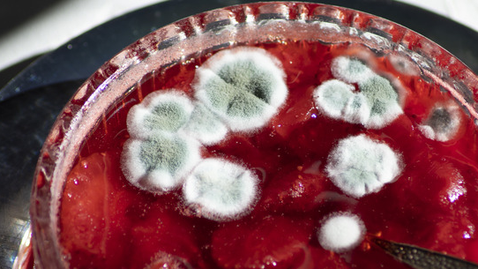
Compared to 2 inches, is the white fuzzy mold near x=242, y=87 wider? Yes or no?
=> no
Compute the depth of the white fuzzy mold near x=242, y=87 in camera coordinates.
=> approximately 9.3 inches
